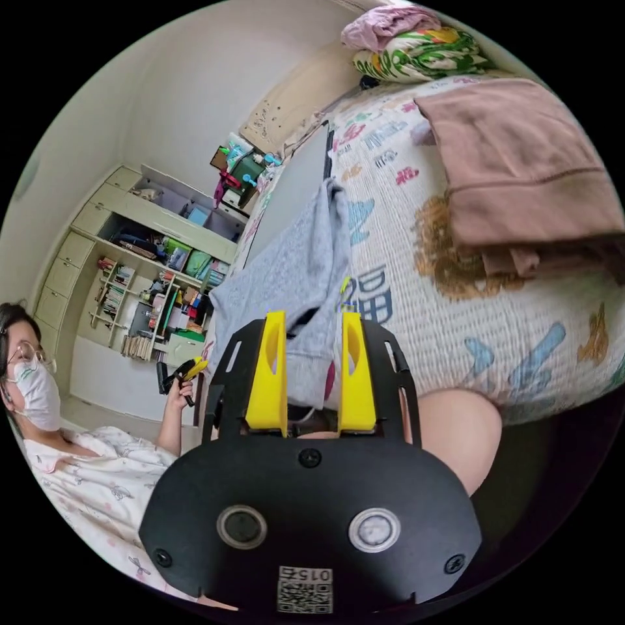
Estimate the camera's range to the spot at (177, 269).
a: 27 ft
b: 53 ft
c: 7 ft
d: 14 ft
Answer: c
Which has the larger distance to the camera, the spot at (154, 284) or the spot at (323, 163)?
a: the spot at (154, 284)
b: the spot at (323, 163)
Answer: a
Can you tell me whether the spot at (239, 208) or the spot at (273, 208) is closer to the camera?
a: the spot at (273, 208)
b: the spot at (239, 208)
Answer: a
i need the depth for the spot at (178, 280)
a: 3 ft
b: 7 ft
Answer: b
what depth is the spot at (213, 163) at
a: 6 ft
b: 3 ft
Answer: a
